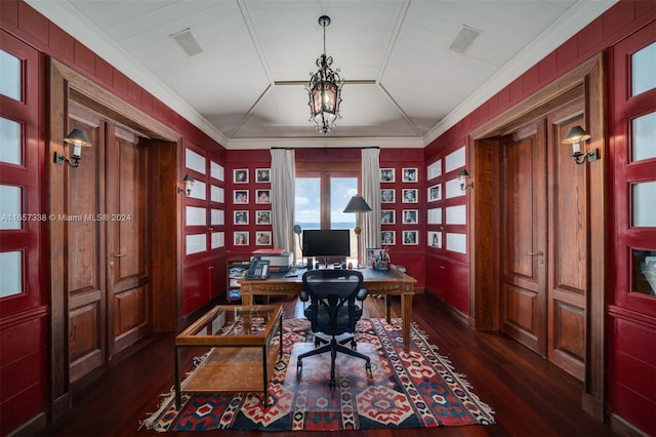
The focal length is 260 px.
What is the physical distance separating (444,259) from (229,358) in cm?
365

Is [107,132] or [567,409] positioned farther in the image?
[107,132]

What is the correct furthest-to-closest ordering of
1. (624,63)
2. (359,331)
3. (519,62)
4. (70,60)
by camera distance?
(359,331)
(519,62)
(70,60)
(624,63)

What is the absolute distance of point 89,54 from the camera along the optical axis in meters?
2.34

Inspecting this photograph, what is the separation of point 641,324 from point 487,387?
1.22 meters

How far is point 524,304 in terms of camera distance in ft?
10.5

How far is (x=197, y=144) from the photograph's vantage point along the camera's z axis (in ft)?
13.8

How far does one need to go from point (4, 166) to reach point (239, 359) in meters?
2.17

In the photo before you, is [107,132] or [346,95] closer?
[107,132]

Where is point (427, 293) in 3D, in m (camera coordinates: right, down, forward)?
(1.97, 1.49, 5.21)

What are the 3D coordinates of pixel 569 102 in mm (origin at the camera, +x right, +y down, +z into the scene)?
(2282, -1100, 2498)

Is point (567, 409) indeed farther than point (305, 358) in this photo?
No

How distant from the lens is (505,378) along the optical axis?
8.28 ft

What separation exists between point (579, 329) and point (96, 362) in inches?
190

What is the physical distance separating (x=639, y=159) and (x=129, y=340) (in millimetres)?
5086

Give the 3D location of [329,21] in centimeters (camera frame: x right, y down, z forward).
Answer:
(2, -195, 261)

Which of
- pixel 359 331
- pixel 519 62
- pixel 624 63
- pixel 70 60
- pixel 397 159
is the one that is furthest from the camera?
pixel 397 159

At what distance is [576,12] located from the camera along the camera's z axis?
2.13 meters

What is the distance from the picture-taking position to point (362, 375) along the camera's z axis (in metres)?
2.53

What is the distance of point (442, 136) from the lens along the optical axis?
15.2 feet

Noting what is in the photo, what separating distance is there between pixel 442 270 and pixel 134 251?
4670 millimetres

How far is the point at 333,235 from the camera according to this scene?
3.61 metres

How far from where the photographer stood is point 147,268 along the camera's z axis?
140 inches
